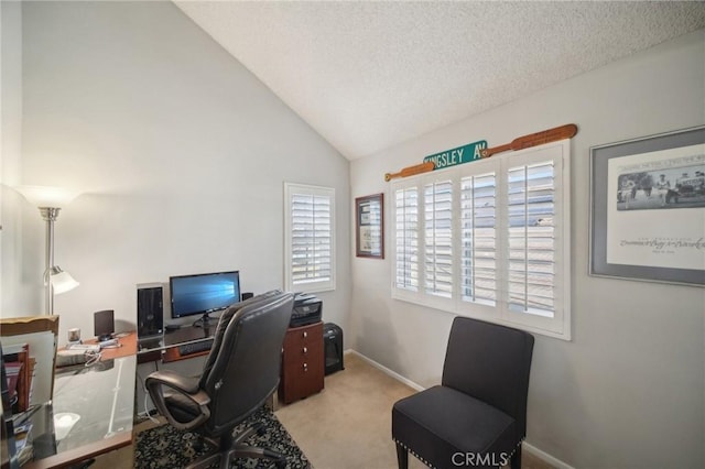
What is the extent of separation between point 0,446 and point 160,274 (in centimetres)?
187

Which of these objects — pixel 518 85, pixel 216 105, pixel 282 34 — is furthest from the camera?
pixel 216 105

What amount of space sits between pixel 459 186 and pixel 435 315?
1.15 meters

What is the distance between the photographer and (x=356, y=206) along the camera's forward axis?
3.40 m

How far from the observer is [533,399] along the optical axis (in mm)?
1822

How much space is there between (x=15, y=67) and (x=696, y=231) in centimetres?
406

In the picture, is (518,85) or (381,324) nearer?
(518,85)

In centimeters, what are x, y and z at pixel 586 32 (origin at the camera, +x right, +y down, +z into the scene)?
(122, -106, 143)

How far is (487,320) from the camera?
6.79 ft

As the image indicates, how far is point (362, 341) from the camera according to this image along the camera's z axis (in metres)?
3.29

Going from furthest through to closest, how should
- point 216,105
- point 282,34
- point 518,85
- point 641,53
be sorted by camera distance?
1. point 216,105
2. point 282,34
3. point 518,85
4. point 641,53

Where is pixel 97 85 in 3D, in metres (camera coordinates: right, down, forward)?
(-2.00, -1.17, 2.15)

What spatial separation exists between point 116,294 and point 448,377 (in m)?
2.64

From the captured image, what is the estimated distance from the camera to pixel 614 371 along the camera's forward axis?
1.51 metres

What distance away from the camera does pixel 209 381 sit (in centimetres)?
138

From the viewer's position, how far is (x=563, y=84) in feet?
5.56

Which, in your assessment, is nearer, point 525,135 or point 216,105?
point 525,135

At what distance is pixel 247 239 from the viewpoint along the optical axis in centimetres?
280

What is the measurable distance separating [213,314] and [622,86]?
11.1ft

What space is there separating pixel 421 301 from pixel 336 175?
1799 millimetres

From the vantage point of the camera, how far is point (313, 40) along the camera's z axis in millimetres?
2133

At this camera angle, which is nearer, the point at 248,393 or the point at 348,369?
the point at 248,393

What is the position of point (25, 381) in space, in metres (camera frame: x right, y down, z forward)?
(-1.39, 0.62, 1.16)
